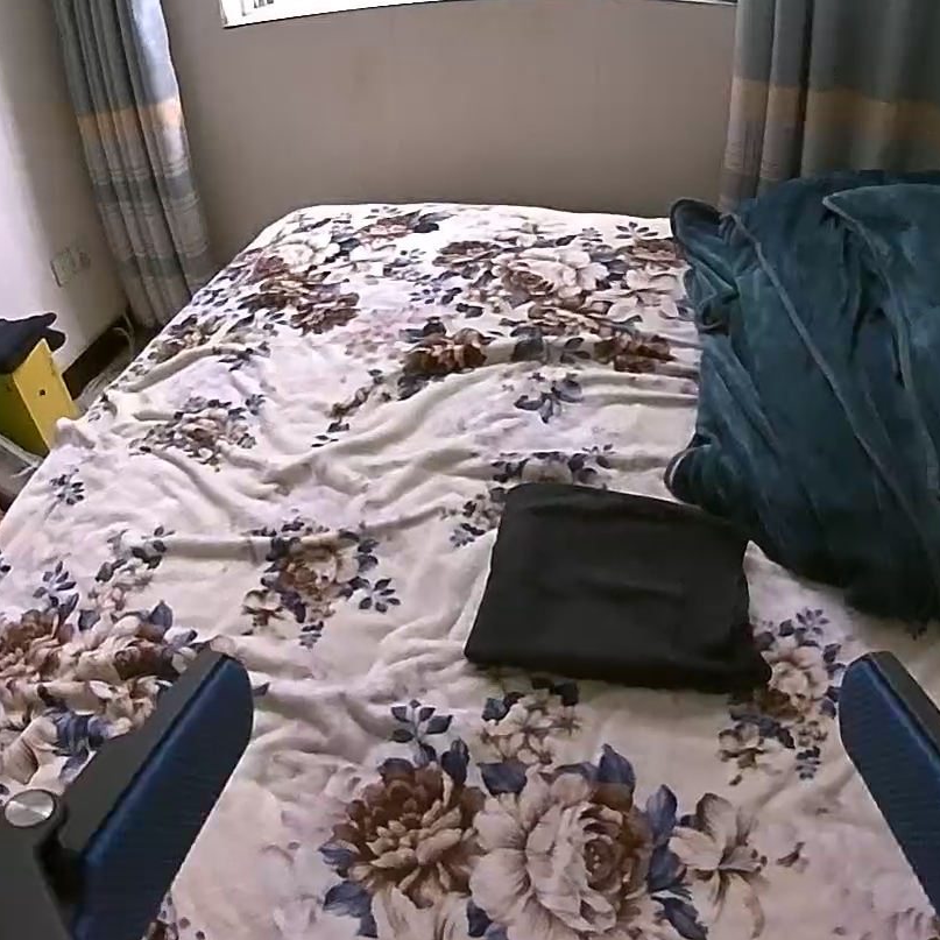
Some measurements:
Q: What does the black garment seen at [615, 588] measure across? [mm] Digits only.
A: 300
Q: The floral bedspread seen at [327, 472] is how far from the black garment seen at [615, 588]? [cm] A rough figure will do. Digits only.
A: 43
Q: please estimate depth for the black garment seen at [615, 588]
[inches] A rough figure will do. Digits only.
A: 31
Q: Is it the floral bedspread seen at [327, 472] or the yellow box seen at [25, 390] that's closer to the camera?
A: floral bedspread
